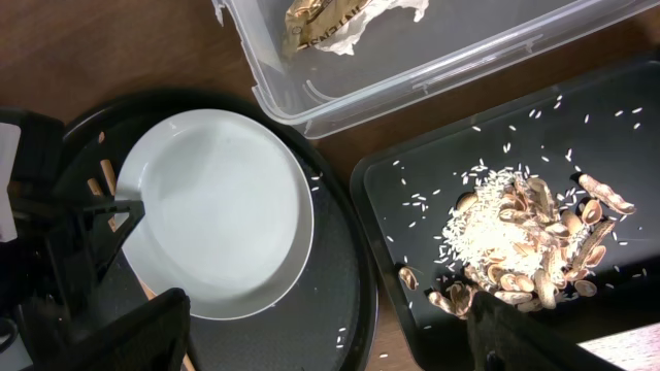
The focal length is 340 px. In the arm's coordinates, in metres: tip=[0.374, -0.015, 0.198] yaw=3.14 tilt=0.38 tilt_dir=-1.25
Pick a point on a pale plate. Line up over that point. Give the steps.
Pale plate: at (219, 242)
Spot straight below the gripper: (356, 209)
Error right in the picture ≈ -0.128 m
Error up in the picture ≈ -0.035 m
Picture right, in the arm's axes = (cos(yaw), sin(yaw)) = (cos(3.14), sin(3.14)) = (-1.000, 0.002)
Picture up, in the arm's axes = (-sin(yaw), cos(yaw)) = (-0.002, -1.000)
Move = error right × picture right + error up × picture up = -0.128 × (-1.000, 0.002) + (-0.035) × (-0.002, -1.000) = (0.128, 0.035) m
Goal = tip + move = (0.374, -0.015) + (0.128, 0.035) = (0.502, 0.020) m
Distance to move = √(0.128² + 0.035²) = 0.133 m
Lined up before moving (within 0.02 m)? 0.133 ≥ 0.02, so no
